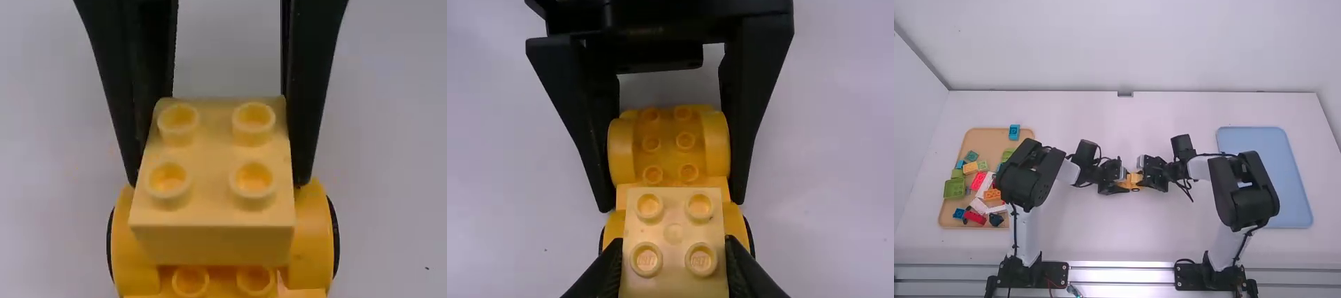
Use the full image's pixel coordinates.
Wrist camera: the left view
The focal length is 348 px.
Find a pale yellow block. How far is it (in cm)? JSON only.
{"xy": [214, 243], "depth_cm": 7.1}
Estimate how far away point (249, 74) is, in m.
0.169
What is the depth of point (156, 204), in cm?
6.8
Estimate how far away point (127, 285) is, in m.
0.086
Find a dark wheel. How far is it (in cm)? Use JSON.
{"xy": [335, 237], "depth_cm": 9.1}
